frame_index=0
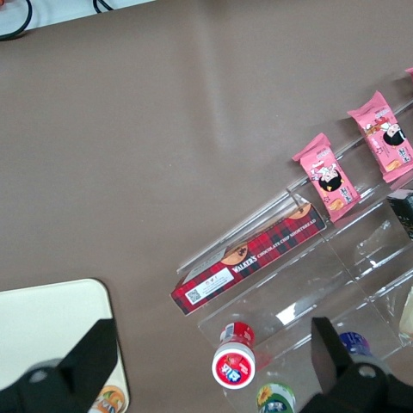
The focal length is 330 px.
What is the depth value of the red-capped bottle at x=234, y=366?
414 mm

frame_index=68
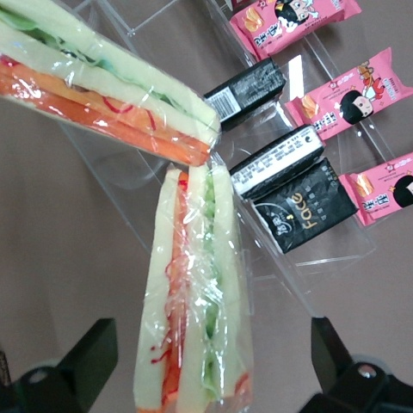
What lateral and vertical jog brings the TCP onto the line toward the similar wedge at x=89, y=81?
Left by 67 mm / up by 115 mm

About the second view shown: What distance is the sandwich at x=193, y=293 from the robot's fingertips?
21 mm

